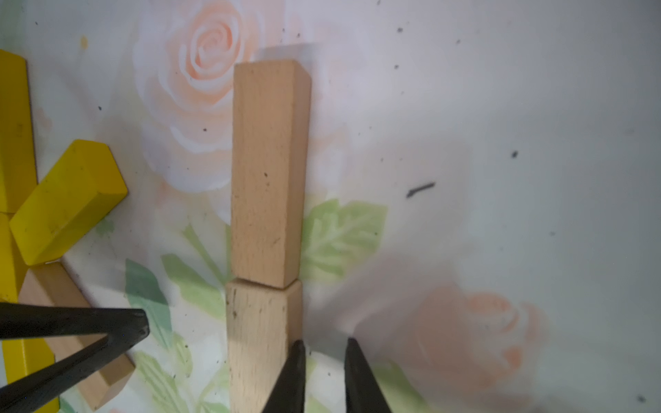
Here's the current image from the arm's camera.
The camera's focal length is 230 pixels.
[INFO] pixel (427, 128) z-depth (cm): 8.1
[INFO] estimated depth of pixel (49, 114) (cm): 14.6
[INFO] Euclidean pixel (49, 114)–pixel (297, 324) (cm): 19.8
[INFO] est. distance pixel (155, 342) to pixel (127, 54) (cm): 15.2
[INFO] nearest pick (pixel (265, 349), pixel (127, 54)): pixel (265, 349)
